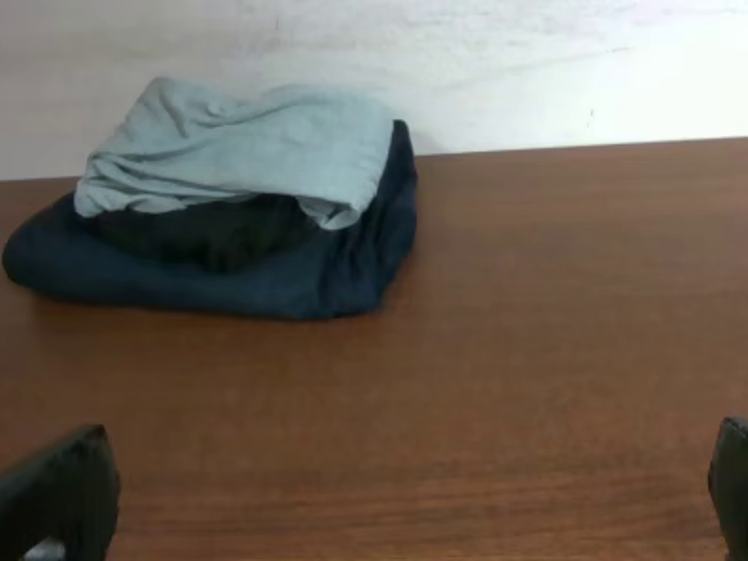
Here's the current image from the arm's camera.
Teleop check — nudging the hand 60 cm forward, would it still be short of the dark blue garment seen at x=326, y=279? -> No
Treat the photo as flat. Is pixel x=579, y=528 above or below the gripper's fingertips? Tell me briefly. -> In the photo, pixel x=579, y=528 is below the gripper's fingertips.
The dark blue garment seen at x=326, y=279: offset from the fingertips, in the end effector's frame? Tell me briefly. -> Shift 5.8 cm left, 12.8 cm down and 27.5 cm forward.
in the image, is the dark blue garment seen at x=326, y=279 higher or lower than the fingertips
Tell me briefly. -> The dark blue garment seen at x=326, y=279 is higher in the image.
